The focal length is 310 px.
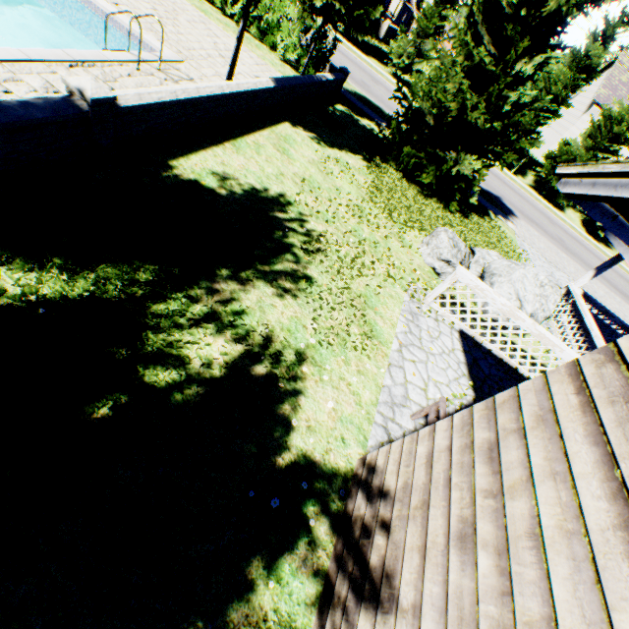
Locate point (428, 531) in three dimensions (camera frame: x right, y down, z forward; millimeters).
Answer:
(881, 1682, 2441)

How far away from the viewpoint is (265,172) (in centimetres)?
733

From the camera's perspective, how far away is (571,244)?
71.0 ft

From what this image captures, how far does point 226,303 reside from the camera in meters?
4.59

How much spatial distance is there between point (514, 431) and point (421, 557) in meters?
1.17

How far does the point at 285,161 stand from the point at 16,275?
6.39 meters

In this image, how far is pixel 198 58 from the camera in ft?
30.5

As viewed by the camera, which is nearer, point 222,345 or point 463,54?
point 222,345

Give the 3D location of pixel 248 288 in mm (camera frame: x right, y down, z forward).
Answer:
(-1046, -411, 4961)

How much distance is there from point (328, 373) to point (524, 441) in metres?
2.83

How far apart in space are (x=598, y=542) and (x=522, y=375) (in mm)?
7058

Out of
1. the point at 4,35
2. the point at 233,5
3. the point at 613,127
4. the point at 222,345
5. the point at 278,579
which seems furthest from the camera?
the point at 613,127

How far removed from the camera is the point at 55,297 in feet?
11.4

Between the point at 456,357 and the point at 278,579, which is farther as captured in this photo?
the point at 456,357

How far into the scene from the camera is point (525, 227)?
17359 millimetres

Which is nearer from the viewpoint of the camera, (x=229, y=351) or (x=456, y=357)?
(x=229, y=351)

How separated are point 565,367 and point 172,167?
21.2ft

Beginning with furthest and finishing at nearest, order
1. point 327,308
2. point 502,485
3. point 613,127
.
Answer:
point 613,127 → point 327,308 → point 502,485

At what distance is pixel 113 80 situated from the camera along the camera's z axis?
652 centimetres

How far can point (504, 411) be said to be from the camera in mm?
2514

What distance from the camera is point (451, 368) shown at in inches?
250

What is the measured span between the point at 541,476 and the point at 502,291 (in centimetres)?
706

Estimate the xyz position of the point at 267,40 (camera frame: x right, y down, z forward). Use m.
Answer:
(-1.96, -11.48, 13.19)
